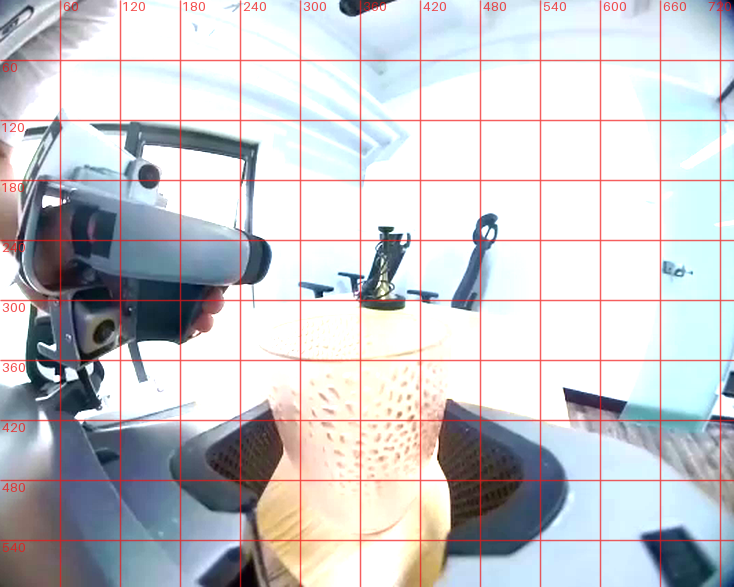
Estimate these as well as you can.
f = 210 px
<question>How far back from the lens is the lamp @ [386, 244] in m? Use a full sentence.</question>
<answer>The camera depth at the lamp @ [386, 244] is 0.5m.</answer>
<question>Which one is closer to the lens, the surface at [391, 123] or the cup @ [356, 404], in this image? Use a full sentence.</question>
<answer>Of the surface at [391, 123] and the cup @ [356, 404], the one in front from the camera's view is the cup @ [356, 404].</answer>
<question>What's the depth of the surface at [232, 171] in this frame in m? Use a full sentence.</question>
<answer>The depth of the surface at [232, 171] is 1.3m.</answer>
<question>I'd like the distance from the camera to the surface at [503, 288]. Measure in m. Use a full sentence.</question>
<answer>Looking through the camera, the surface at [503, 288] is about 1.3m away.</answer>
